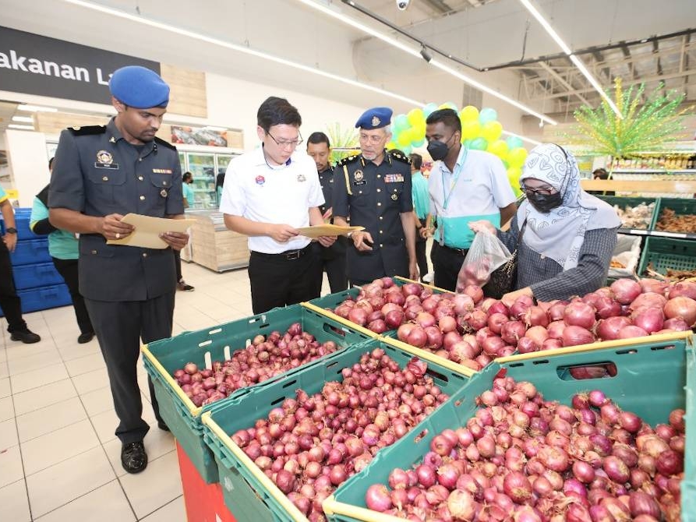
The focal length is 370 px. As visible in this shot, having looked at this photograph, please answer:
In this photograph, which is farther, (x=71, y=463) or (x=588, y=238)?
(x=71, y=463)

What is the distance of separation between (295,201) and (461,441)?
1.71 metres

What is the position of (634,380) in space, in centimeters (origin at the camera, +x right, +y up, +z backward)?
(78, -33, -99)

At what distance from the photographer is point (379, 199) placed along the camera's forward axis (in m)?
2.72

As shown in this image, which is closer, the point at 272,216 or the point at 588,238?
the point at 588,238

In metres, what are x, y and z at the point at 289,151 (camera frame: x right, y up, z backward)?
(-0.33, 0.62, -2.10)

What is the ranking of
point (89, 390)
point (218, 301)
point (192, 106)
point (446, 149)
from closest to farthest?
point (446, 149) → point (89, 390) → point (218, 301) → point (192, 106)

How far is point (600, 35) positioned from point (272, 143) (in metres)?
9.46

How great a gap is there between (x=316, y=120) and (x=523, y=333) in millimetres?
10754

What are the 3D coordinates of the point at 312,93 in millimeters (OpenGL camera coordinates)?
(-1026, 4917, -10880)

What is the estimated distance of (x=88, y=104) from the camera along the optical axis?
22.8 feet

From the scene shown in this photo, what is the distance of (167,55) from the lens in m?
7.86

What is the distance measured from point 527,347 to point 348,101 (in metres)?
12.0

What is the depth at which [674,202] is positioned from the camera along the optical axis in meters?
3.58

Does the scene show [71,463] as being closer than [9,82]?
Yes

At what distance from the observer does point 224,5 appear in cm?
831

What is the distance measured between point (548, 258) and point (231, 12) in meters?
9.45

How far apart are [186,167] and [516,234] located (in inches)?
299

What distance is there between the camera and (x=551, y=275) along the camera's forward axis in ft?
6.00

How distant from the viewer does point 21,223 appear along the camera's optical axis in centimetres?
448

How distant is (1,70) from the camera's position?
6.02 metres

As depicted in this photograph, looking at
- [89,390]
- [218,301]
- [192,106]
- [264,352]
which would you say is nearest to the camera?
[264,352]

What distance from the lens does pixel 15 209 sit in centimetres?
507
